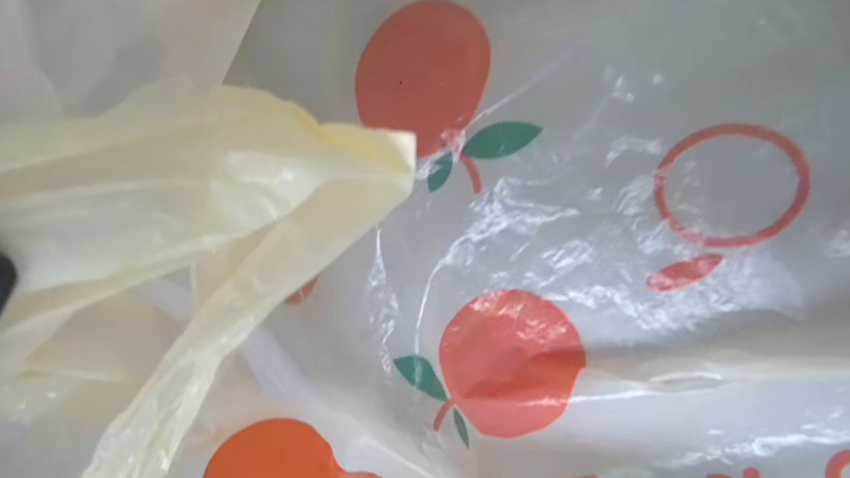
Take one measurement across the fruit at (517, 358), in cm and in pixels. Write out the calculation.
True size ≈ 5.1 cm
Edges: (440, 410), (570, 324)
Size in the image = √((570 - 440)² + (410 - 324)²) = 156 px
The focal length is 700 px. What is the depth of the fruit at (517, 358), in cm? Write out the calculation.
Distance from the camera = focal length × true size / size in the image = 700 × 5.1 / 156 = 22.9 cm
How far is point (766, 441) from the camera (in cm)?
18.3
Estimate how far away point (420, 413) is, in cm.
23.7
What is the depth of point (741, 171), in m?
0.173
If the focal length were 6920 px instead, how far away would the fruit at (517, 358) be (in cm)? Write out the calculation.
Distance from the camera = focal length × true size / size in the image = 6920 × 5.1 / 156 = 226.2 cm
